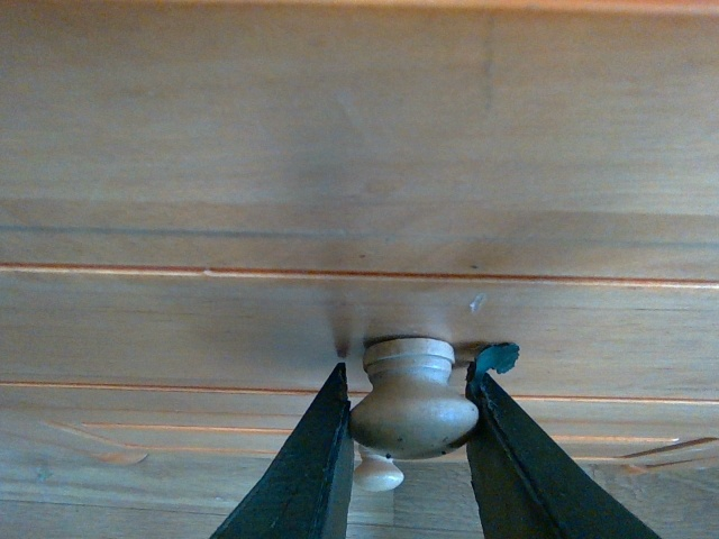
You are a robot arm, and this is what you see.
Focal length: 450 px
> Estimate, in the real 3D scene, the distance from the spot at <244, 337> to the spot at <358, 358>.
1.0 in
> What's the distance from my viewpoint to the spot at <481, 291>?
2.7 in
> the depth at the spot at <244, 337>?
3.4 in
> Next, the distance between the spot at <480, 380> and the spot at <452, 446>.
0.5 in
> Compare the depth of the spot at <311, 480> and the spot at <636, 489>. Which is farther?
The spot at <636, 489>
> For this image, determine the depth of the spot at <452, 446>.
3.2 in
> camera to the spot at <358, 358> distance pls
3.9 in
